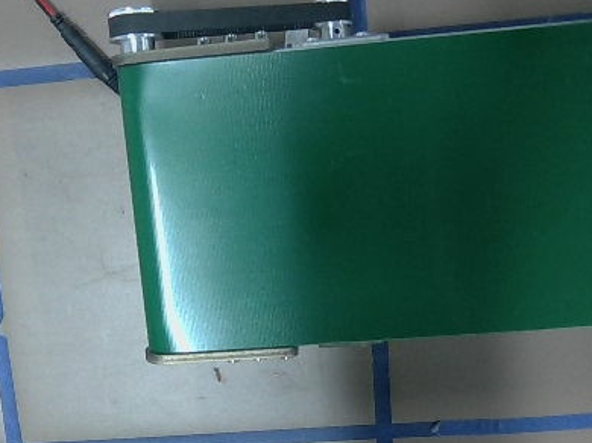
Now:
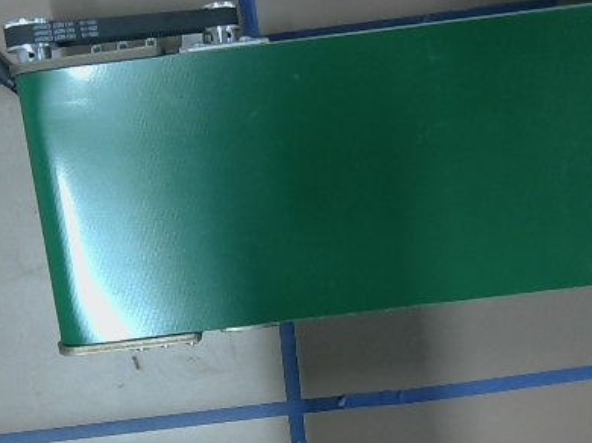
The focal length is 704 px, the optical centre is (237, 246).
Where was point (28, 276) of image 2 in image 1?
[110, 281]
